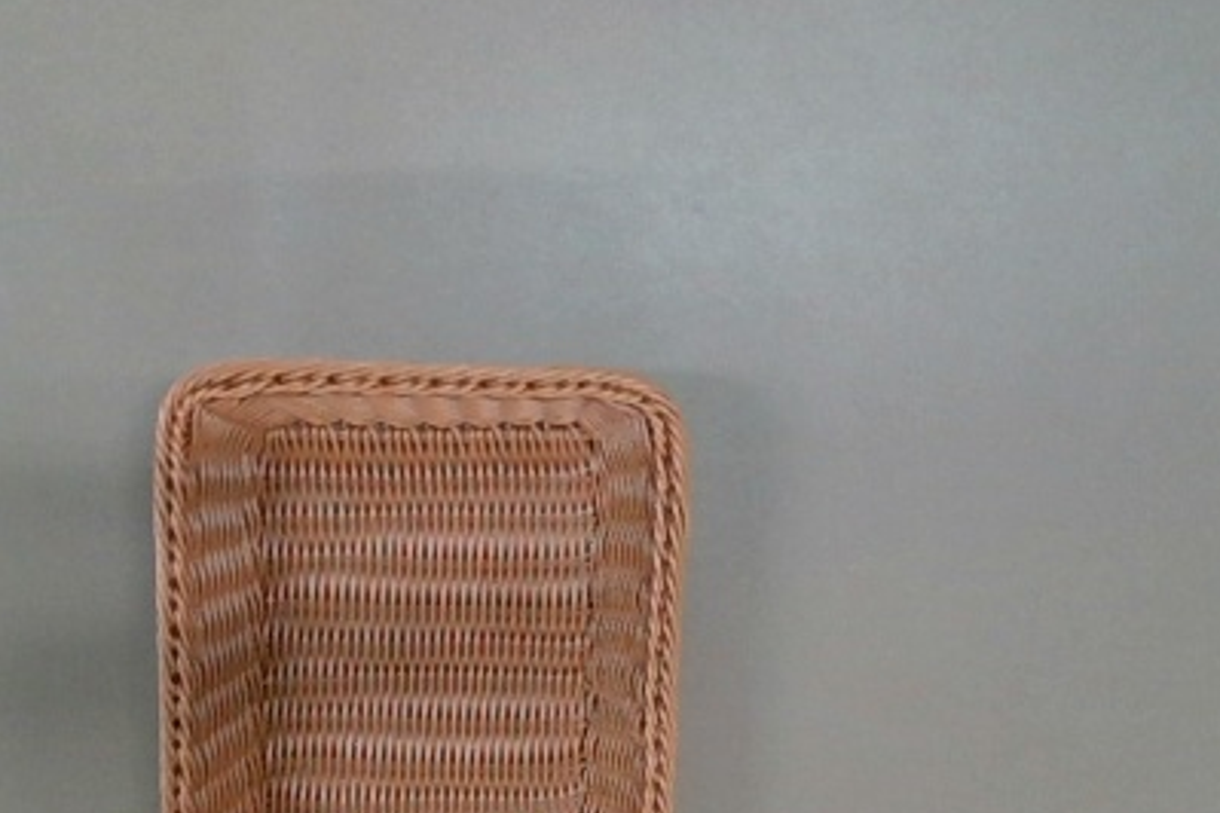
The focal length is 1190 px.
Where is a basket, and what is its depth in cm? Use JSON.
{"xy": [417, 563], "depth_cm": 60.9}
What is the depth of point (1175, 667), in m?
0.640
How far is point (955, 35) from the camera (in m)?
0.586
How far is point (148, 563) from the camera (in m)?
0.608
